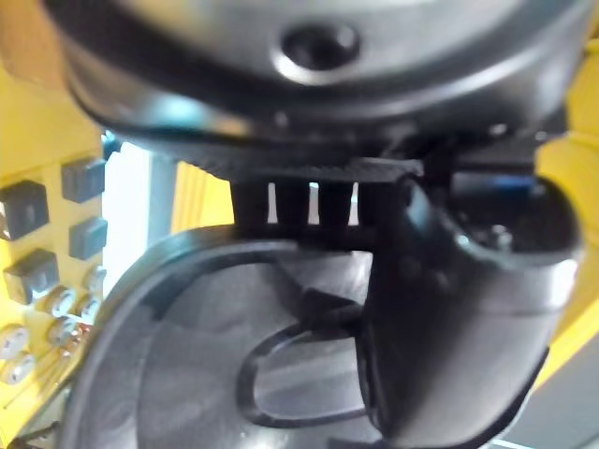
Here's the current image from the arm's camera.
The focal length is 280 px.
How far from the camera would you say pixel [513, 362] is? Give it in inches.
1.8 in
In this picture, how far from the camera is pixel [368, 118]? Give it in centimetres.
4.6 cm
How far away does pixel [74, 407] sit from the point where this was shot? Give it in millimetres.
71 mm
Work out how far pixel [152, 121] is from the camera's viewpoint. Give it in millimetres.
49 mm
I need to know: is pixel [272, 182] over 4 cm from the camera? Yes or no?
Yes
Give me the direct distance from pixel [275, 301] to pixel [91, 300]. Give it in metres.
1.387 m
